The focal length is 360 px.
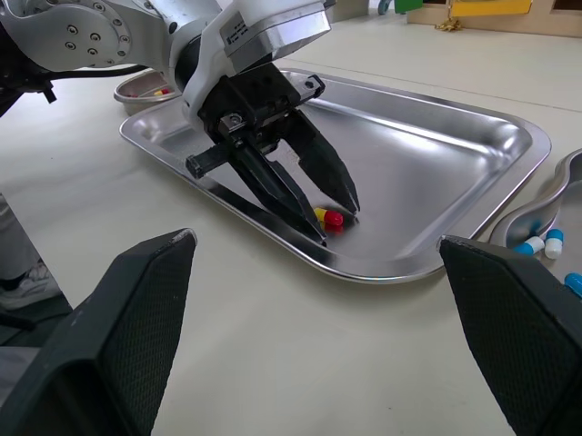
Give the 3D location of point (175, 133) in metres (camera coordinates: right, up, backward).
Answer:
(-0.116, 0.085, -0.352)

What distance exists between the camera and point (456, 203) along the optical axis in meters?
0.228

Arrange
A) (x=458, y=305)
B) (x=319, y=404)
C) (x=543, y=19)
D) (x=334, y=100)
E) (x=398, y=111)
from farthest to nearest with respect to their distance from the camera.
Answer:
1. (x=543, y=19)
2. (x=334, y=100)
3. (x=398, y=111)
4. (x=319, y=404)
5. (x=458, y=305)

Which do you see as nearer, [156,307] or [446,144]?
[156,307]

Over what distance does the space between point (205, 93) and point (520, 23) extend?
0.541m

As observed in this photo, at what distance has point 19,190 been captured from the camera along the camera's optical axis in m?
0.303

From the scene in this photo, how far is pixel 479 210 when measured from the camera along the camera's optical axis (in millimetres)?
181

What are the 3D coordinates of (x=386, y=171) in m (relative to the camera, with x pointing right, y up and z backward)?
(0.071, 0.036, -0.264)

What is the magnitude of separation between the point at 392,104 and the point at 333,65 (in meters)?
0.203

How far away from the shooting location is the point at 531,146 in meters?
0.225

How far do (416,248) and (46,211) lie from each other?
0.271 meters

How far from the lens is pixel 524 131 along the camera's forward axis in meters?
0.244

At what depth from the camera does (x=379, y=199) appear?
23.8 cm

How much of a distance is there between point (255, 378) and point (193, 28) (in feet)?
0.669

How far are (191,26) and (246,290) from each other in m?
0.165

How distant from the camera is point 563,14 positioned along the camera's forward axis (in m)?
0.478

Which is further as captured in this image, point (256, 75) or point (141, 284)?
point (256, 75)

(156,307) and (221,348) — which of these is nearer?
(156,307)

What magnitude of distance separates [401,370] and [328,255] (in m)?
0.058

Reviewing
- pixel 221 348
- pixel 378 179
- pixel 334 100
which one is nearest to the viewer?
pixel 221 348

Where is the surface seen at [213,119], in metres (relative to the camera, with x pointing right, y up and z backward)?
(-0.047, 0.060, -0.214)

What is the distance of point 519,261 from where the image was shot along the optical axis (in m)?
0.075

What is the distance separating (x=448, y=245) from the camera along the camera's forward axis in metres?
0.099
